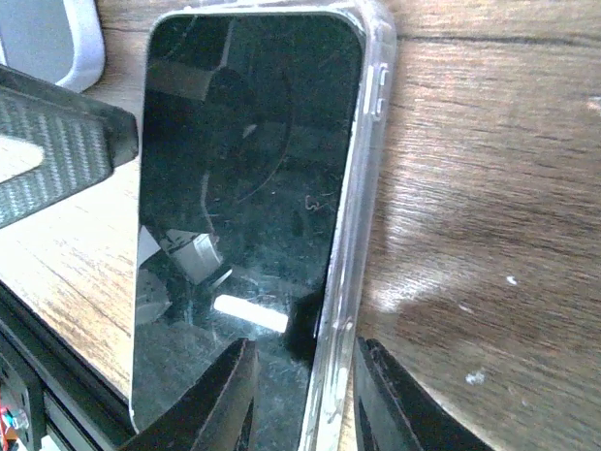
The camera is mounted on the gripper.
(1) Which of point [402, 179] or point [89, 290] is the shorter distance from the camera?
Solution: point [402, 179]
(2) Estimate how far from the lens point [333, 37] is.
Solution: 8.4 cm
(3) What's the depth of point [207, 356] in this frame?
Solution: 11.6 cm
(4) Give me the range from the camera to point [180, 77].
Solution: 10.6 cm
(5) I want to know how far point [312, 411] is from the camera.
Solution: 10.4 cm
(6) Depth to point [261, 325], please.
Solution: 10.5 cm
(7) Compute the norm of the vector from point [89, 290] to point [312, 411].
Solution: 15.5 cm
